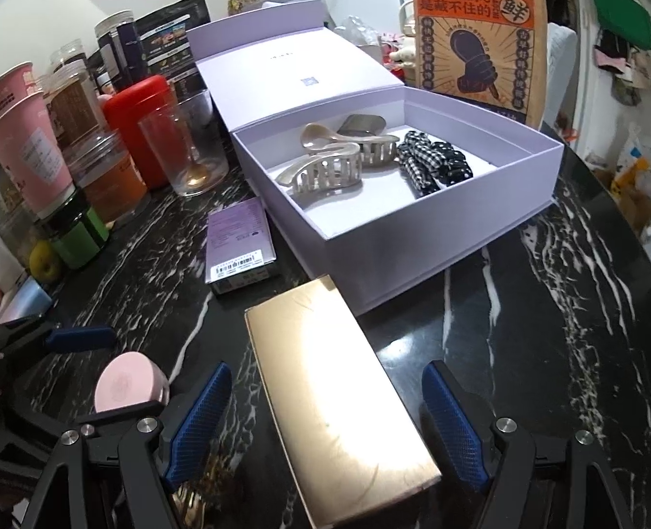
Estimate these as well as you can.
Operator: Give the range difference of the spot at pixel (392, 125) relative to the spot at pixel (439, 447).
Robot: 24.1 cm
Operator: Could you check if the spot at pixel (160, 449) is closer to the camera than 20 cm?
Robot: yes
Operator: What is the depth value of the spot at pixel (287, 478)?
Robot: 10.9 cm
